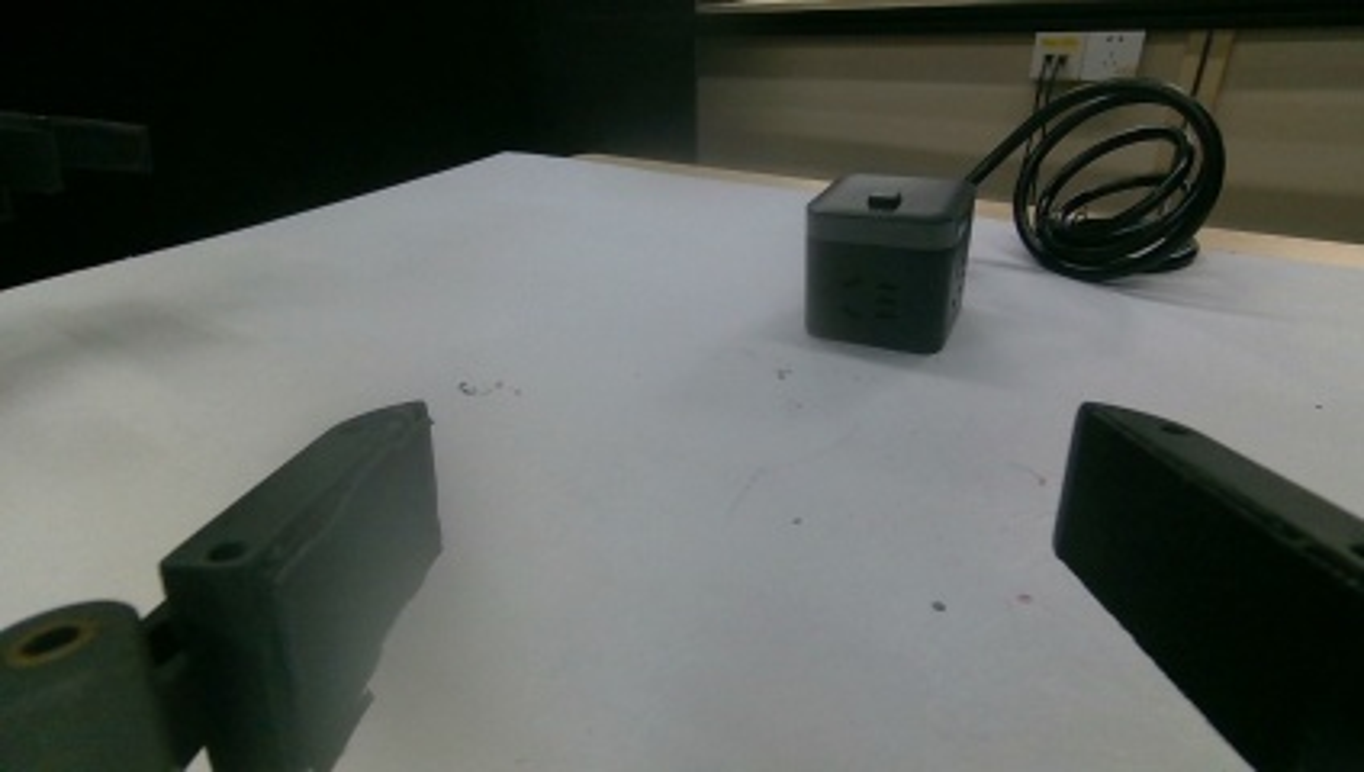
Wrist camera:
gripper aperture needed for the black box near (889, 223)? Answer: Somewhere near 0.059 meters.
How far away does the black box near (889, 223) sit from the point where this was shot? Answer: Its depth is about 0.265 meters.
